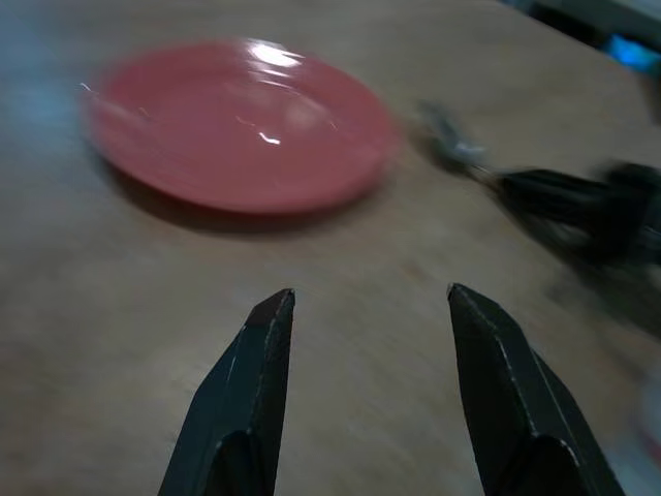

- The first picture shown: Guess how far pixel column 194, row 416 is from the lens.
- about 6.6 cm
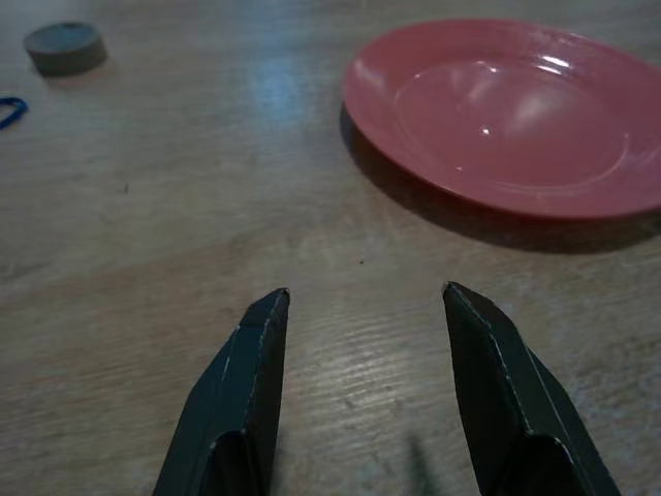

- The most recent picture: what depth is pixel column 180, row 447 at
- about 6.3 cm
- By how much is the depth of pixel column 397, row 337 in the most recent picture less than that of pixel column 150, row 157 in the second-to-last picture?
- 8.8 cm
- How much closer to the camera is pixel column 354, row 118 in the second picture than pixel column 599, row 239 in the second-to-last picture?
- 4.5 cm
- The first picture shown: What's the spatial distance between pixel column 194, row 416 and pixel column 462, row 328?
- about 5.9 cm
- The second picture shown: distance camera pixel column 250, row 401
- about 6.9 cm
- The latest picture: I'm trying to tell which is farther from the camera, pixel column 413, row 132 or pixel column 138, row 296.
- pixel column 413, row 132
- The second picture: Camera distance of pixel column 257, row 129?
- about 25.0 cm
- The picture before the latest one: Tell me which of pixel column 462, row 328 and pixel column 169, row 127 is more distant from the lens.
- pixel column 169, row 127
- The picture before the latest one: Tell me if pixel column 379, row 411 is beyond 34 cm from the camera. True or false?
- false
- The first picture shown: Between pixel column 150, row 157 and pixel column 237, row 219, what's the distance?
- about 6.4 cm
